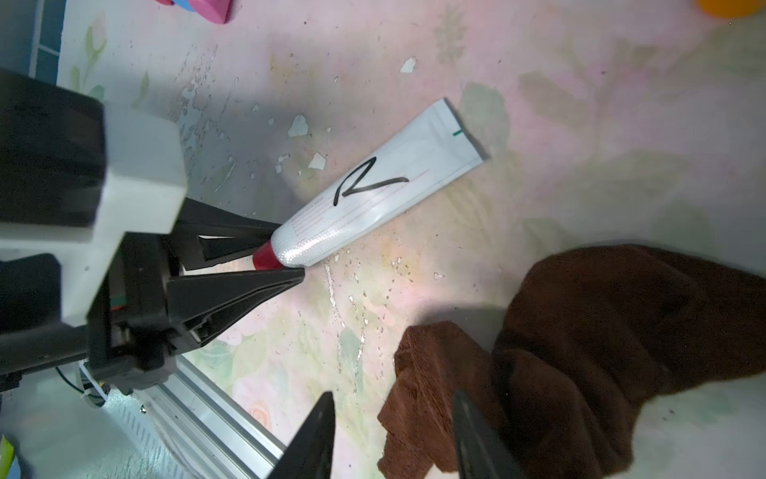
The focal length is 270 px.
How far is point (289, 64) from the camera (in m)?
0.235
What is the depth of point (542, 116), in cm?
15.8
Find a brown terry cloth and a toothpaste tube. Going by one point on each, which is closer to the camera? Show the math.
Brown terry cloth: at (440, 361), depth ≈ 14.1 cm
Toothpaste tube: at (429, 153), depth ≈ 17.9 cm
Depths: 14.1 < 17.9
Closer: brown terry cloth
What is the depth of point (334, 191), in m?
0.189
